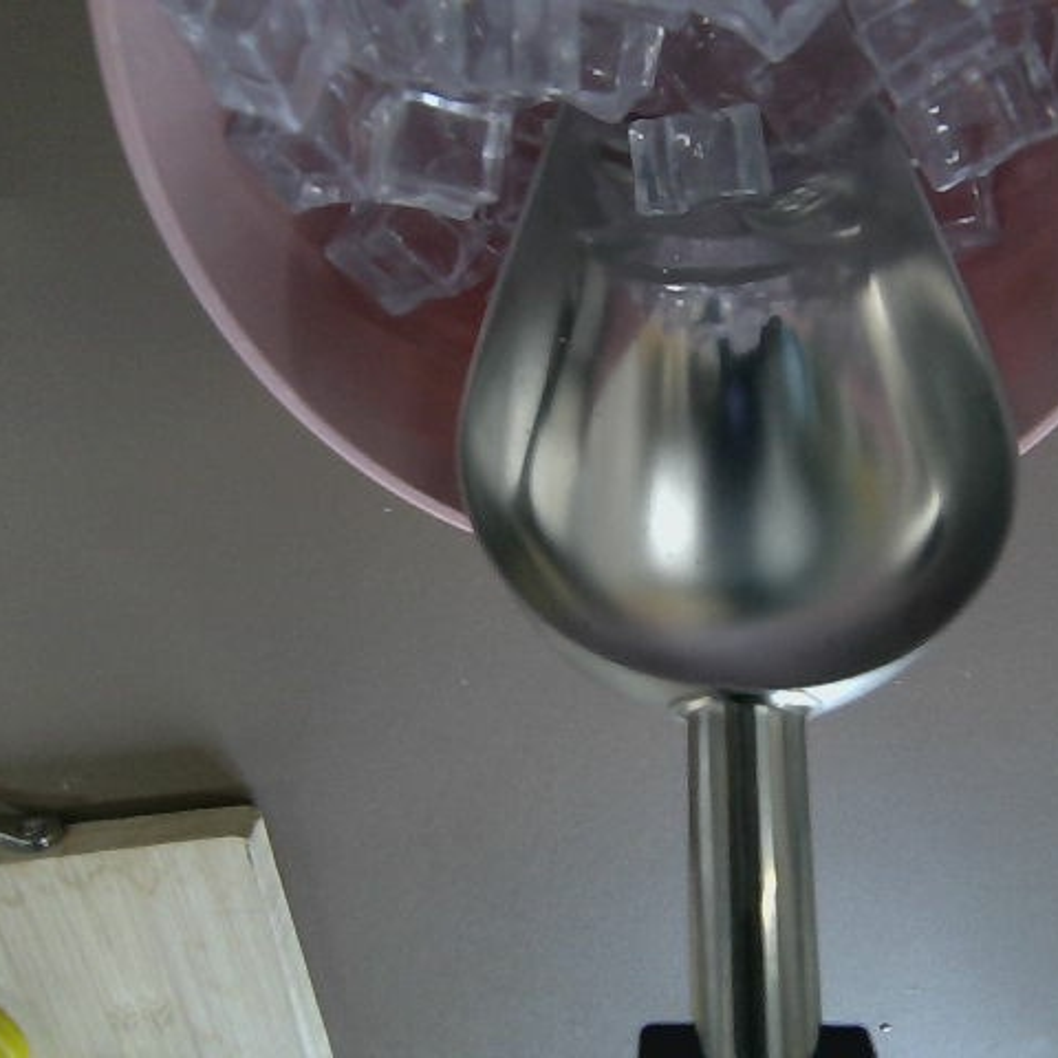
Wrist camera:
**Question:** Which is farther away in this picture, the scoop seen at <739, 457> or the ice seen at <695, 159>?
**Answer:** ice

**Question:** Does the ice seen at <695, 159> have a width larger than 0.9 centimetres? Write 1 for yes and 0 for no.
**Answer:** 1

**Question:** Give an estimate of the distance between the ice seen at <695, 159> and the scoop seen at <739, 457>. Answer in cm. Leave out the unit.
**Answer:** 5.9

